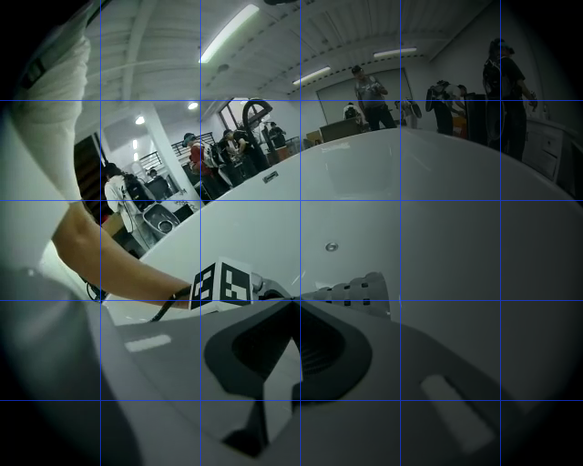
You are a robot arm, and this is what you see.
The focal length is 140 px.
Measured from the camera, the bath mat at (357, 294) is 192 millimetres away.
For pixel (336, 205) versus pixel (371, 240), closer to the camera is pixel (371, 240).
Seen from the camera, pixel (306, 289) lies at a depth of 561 millimetres.
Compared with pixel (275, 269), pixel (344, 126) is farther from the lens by 795 millimetres.
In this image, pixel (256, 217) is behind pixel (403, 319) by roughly 218 millimetres.
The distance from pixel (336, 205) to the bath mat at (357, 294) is 902 millimetres.
